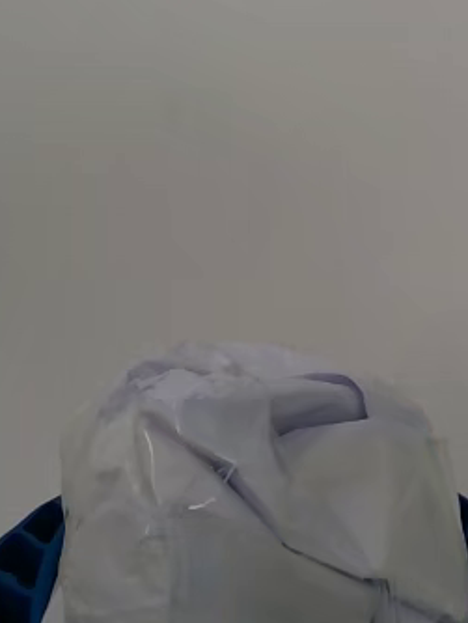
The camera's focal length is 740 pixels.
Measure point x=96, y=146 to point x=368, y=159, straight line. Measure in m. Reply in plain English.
Around 0.076 meters.

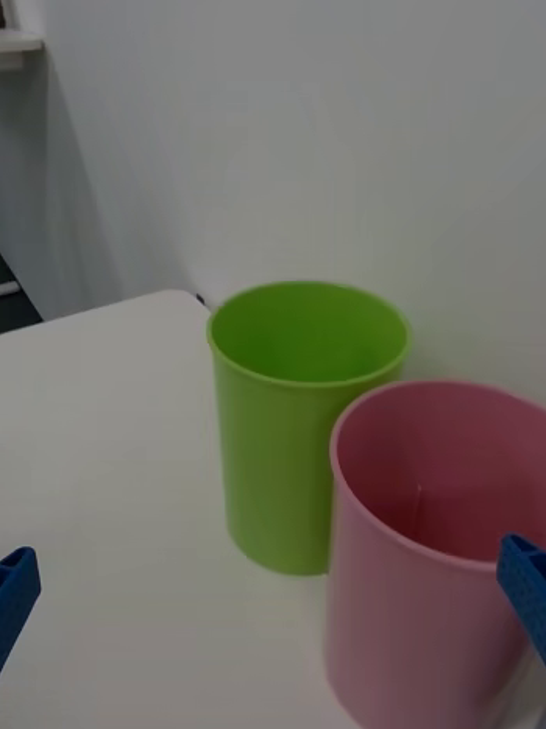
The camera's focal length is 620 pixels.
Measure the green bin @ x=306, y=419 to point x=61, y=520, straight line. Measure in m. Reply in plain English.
Around 0.310 meters.

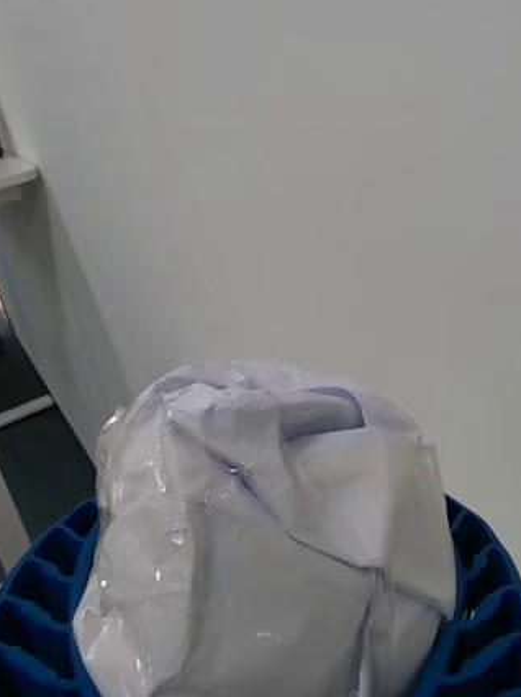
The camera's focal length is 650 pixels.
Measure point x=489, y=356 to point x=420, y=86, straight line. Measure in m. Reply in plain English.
Around 0.146 meters.

